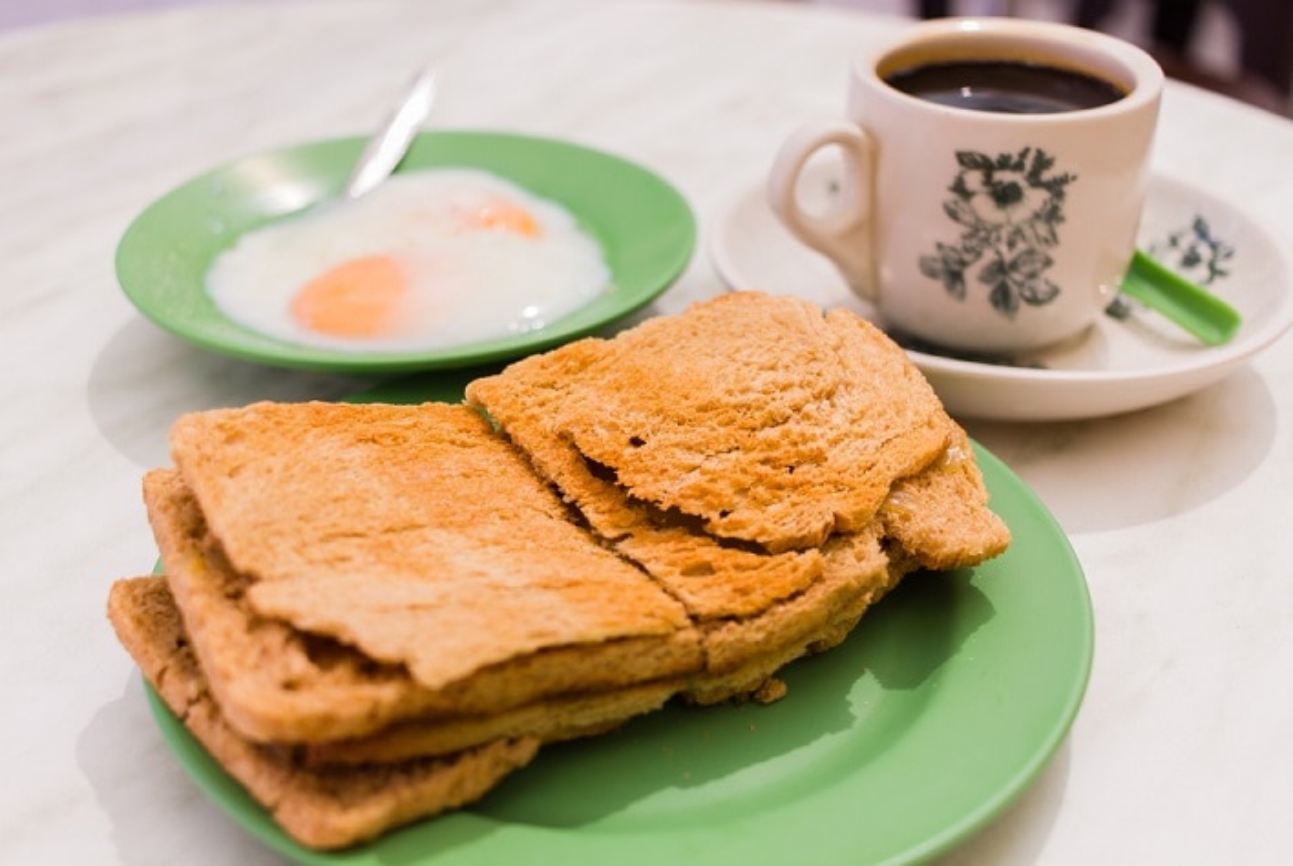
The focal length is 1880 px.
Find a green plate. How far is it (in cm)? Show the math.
Position in the image: (793, 755)
Edges: (267, 843), (1085, 660)
Size in pixels = √((1085 − 267)² + (843 − 660)²) = 838 px
True size ≈ 15.8 cm
Distance = focal length × true size / size in pixels = 1880 × 15.8 / 838 = 35.4 cm
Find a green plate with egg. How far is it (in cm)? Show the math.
Position in the image: (320, 174)
Edges: (117, 262), (693, 223)
Size in pixels = √((693 − 117)² + (262 − 223)²) = 577 px
True size ≈ 16.3 cm
Distance = focal length × true size / size in pixels = 1880 × 16.3 / 577 = 53.1 cm
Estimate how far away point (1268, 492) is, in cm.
44.4
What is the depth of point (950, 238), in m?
0.47
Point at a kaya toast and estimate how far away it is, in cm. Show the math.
Position in the image: (399, 569)
Edges: (147, 492), (694, 651)
Size in pixels = √((694 − 147)² + (651 − 492)²) = 570 px
True size ≈ 10.8 cm
Distance = focal length × true size / size in pixels = 1880 × 10.8 / 570 = 35.6 cm
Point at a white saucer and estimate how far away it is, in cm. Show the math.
Position in the image: (1060, 369)
Edges: (720, 276), (1284, 326)
Size in pixels = √((1284 − 720)² + (326 − 276)²) = 566 px
True size ≈ 14.9 cm
Distance = focal length × true size / size in pixels = 1880 × 14.9 / 566 = 49.5 cm
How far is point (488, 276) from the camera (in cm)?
51.1
